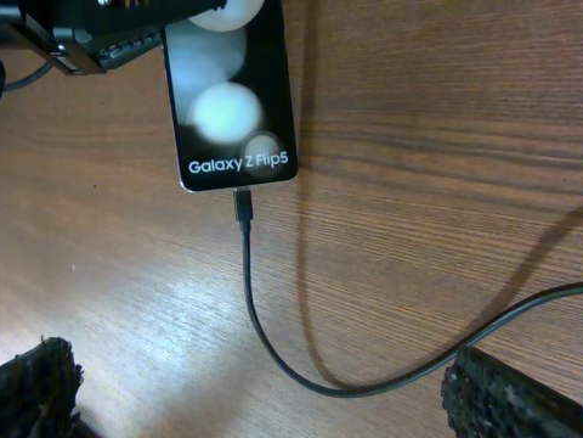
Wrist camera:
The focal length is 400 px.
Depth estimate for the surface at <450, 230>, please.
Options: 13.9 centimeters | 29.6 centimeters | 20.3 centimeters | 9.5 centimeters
20.3 centimeters
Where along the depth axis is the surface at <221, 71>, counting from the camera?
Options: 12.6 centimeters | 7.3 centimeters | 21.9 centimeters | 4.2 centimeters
21.9 centimeters
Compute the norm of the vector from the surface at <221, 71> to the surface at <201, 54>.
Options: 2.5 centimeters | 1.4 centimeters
1.4 centimeters
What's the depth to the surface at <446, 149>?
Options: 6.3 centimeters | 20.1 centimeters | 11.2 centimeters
20.1 centimeters
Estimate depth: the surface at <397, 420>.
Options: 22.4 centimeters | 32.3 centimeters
22.4 centimeters
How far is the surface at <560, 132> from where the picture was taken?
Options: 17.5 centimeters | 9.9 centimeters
17.5 centimeters
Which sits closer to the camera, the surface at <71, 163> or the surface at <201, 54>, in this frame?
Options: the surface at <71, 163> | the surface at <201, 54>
the surface at <201, 54>
